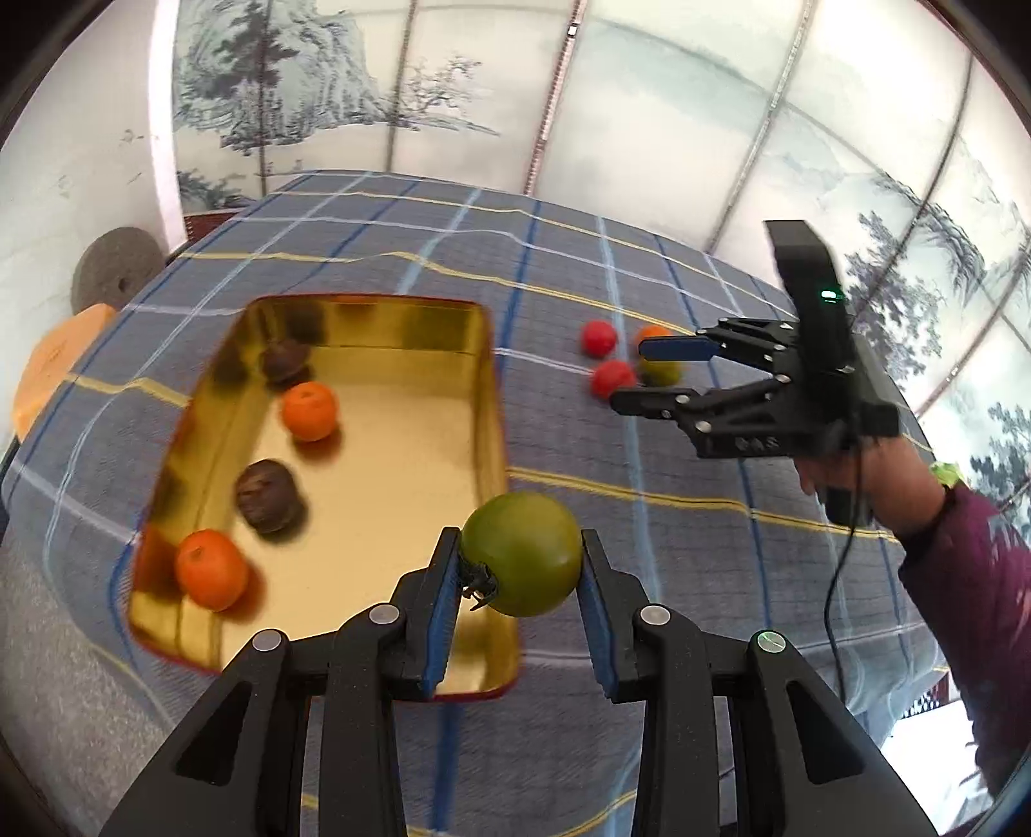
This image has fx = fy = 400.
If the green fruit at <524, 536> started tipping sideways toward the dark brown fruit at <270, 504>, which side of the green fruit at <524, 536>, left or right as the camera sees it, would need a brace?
Left.
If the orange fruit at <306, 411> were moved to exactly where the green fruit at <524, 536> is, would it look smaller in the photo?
No.
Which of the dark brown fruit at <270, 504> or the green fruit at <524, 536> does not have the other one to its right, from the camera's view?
The green fruit.
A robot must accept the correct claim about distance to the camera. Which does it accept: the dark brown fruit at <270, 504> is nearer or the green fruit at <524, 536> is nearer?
The green fruit is nearer.
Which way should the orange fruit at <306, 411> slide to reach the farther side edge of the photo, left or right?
Right.
